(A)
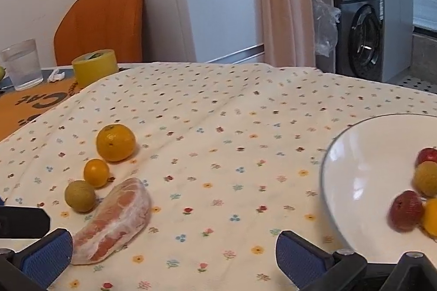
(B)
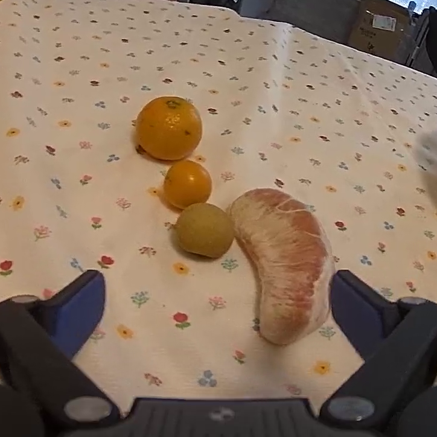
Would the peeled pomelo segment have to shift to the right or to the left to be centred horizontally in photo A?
right
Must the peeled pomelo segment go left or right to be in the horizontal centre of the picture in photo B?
left
